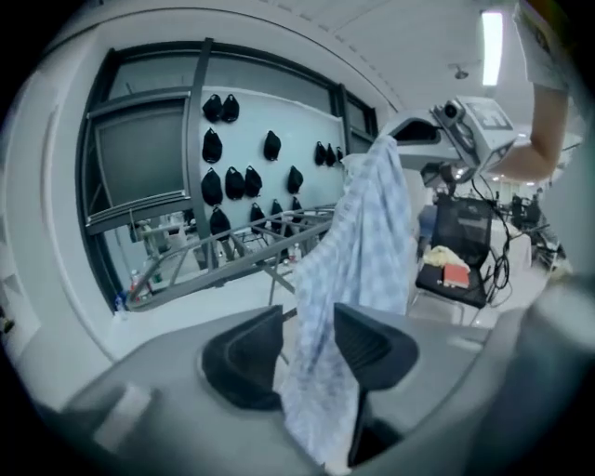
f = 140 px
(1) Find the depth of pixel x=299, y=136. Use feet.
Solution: Around 4.1 ft
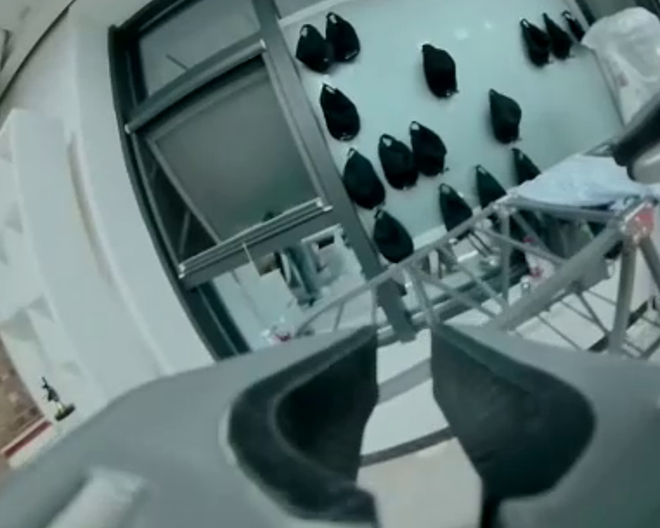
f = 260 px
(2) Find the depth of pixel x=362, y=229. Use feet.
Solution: Around 3.4 ft
